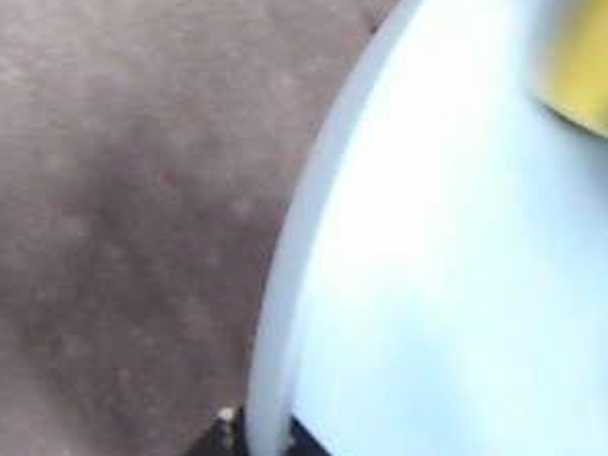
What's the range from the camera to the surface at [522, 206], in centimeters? Around 17.8 centimeters
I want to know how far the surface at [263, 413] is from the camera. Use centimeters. Around 11.4 centimeters
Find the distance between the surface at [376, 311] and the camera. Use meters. Around 0.150 meters
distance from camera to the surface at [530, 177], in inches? Around 7.1 inches
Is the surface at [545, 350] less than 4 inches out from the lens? No
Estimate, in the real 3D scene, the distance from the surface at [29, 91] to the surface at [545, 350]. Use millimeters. Around 171 millimeters
